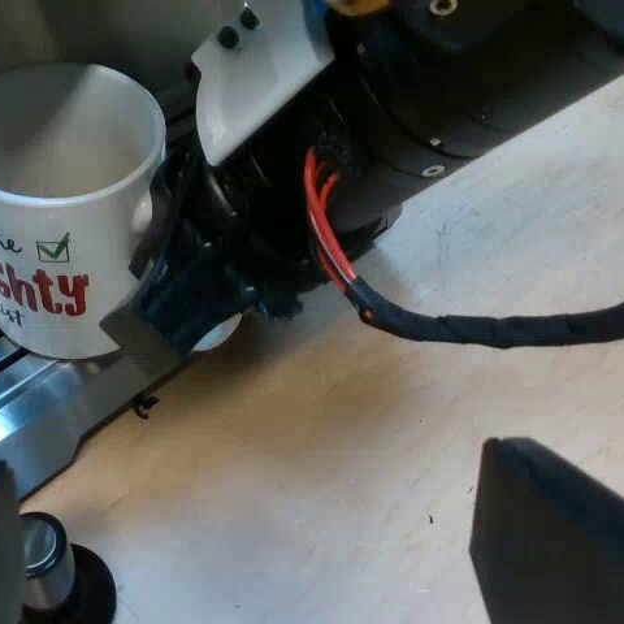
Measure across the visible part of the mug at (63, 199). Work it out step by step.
Actual size: about 12.0 cm
Endpoints: (63, 64), (63, 358)
Apparent size = 358 - 64 = 294 px
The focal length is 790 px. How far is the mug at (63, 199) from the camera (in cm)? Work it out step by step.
Depth = focal length * actual size / apparent size = 790 * 12.0 / 294 = 32.2 cm
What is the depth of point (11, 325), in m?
0.334
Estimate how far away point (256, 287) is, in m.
0.219
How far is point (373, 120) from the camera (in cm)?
19.5
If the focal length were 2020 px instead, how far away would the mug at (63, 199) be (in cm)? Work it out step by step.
Depth = focal length * actual size / apparent size = 2020 * 12.0 / 294 = 82.4 cm
